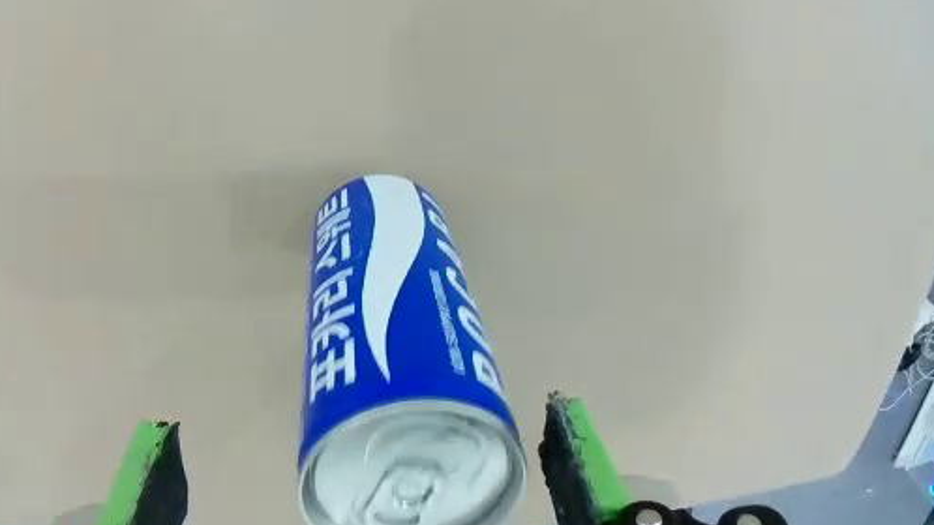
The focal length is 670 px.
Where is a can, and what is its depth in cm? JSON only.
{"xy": [411, 464], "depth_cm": 14.5}
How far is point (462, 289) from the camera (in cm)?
18.9
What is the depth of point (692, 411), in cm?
31.4
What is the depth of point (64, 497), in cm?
31.6
